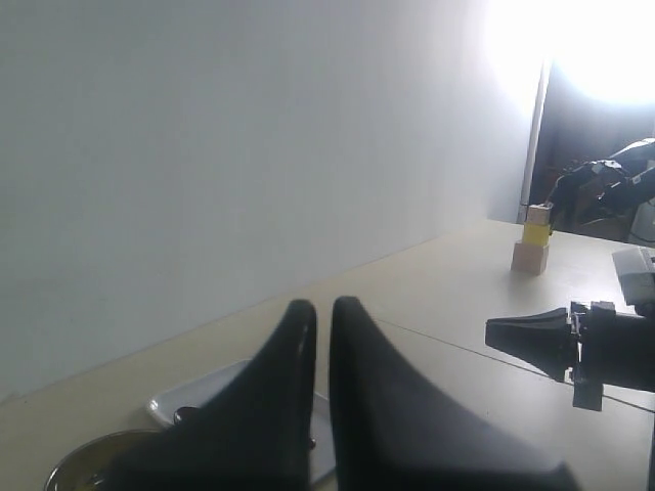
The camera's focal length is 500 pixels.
1. I need to know: is the spot at <59, 204> nearer the camera than the spot at <159, 190> is?
yes
2. Please report the distance between the lens and the spot at <102, 64>.
0.699 metres
3. hey which is further back, the spot at <80, 103> or the spot at <304, 27>
the spot at <304, 27>
4. Can you tell if the spot at <15, 227> is closer to the camera than the spot at <558, 286>?
yes
5. How distant is the spot at <304, 27> from the spot at <102, 64>?
0.464 metres
